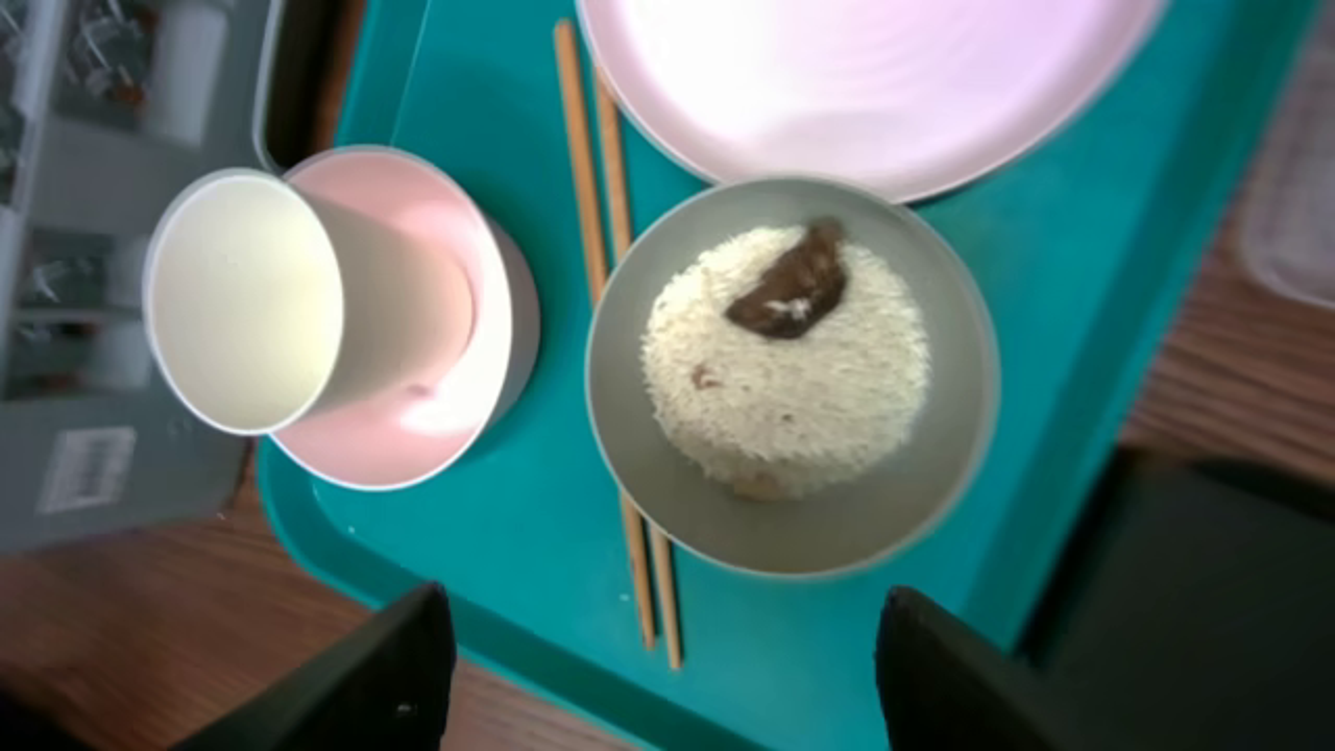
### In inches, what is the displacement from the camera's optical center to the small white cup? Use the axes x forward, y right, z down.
(8.0, -4.2, -0.8)

